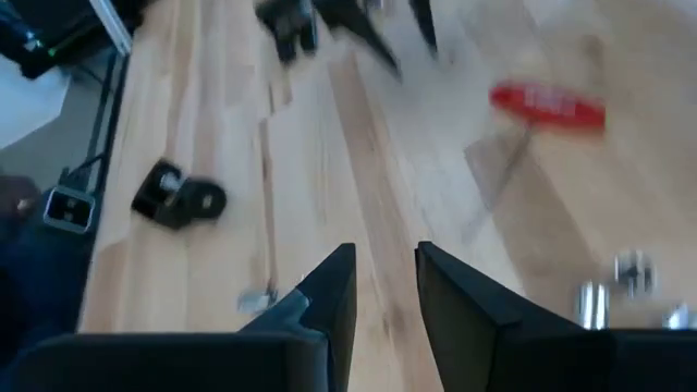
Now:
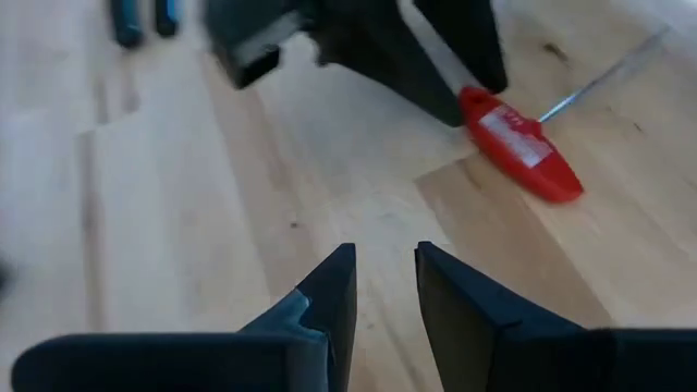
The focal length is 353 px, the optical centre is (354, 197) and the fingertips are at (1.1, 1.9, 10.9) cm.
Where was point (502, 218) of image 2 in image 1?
[519, 175]
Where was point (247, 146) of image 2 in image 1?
[356, 128]
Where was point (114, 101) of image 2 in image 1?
[278, 100]
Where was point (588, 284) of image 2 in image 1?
[577, 226]
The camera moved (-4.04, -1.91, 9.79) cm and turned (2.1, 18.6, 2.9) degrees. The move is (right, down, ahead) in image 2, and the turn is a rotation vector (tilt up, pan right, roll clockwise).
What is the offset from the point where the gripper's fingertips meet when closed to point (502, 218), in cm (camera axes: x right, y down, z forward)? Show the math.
Match in image 1: (519, 175)
Lens distortion: small
With the camera's turn undone = (519, 175) rotated by (-2.1, -18.6, -2.9) degrees = (393, 185)
Parallax in x = 393 - 502 = -109 px
Pixels from centre = 393 - 354 = 39 px
Depth = (focal length · move right - pixels from centre · move ahead) / parallax = (353 · (-4.04) - 39 · 9.79) / (-109) = (-1426.12 - 381.81) / (-109) = -1807.93 / (-109) = 16.6 cm
Right of the camera = (x - centre x) · depth / focal length = (502 - 354) · 16.6 / 353 = 7.0 cm
Down from the camera = (y - centre y) · depth / focal length = (218 - 197) · 16.6 / 353 = 1.0 cm
From the fingertips = (right, down, depth) - fingertips = (7.0, 1.0, 16.6) - (1.1, 1.9, 10.9) = (5.9, -0.9, 5.7) cm
Is that point where the fingertips would close? no
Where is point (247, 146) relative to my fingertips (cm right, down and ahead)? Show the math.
Match in image 1: (356, 128)
Lens distortion: small
With the camera's turn undone = (356, 128) rotated by (-2.1, -18.6, -2.9) degrees = (234, 141)
Parallax in x = 234 - 247 = -13 px
Pixels from centre = 234 - 354 = -120 px
Depth = (focal length · move right - pixels from centre · move ahead) / parallax = (353 · (-4.04) - (-120) · 9.79) / (-13) = (-1426.12 - (-1174.8)) / (-13) = -251.32 / (-13) = 19.3 cm
Right of the camera = (x - centre x) · depth / focal length = (247 - 354) · 19.3 / 353 = -5.9 cm
Down from the camera = (y - centre y) · depth / focal length = (146 - 197) · 19.3 / 353 = -2.8 cm
From the fingertips = (right, down, depth) - fingertips = (-5.9, -2.8, 19.3) - (1.1, 1.9, 10.9) = (-7.0, -4.7, 8.4) cm
Is that point where the fingertips would close? no
